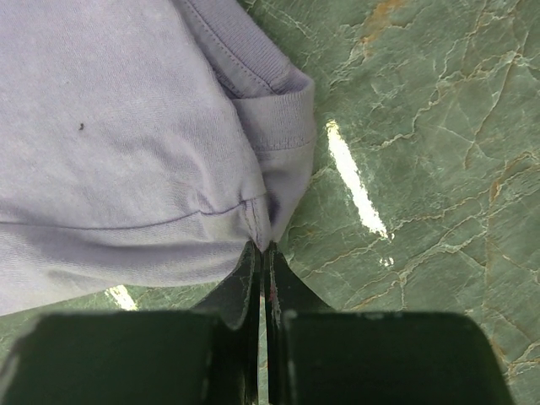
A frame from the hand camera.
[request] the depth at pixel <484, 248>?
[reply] Roughly 15.0 centimeters
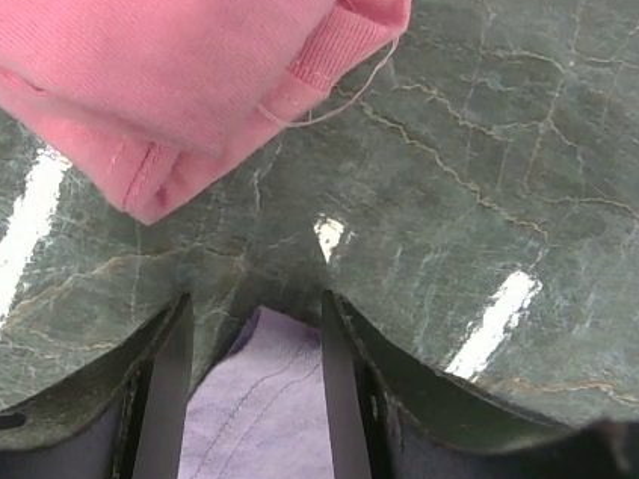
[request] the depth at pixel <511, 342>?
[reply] Roughly 17.5 centimeters
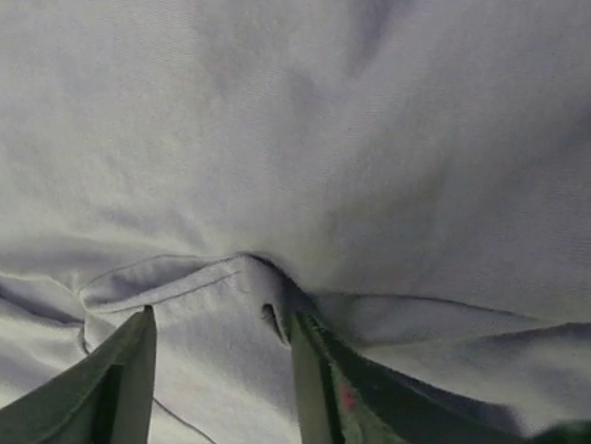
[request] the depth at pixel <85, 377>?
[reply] Roughly 9.4 centimeters
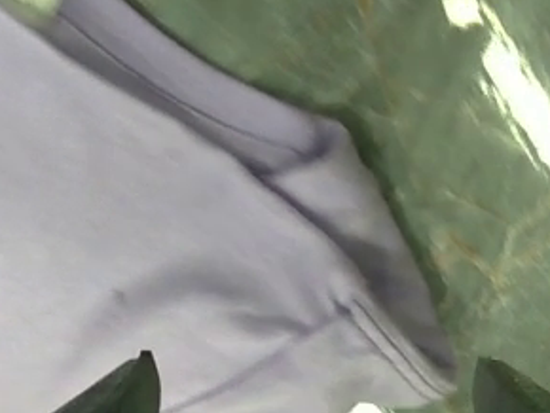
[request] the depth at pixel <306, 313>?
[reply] Roughly 23.3 centimeters
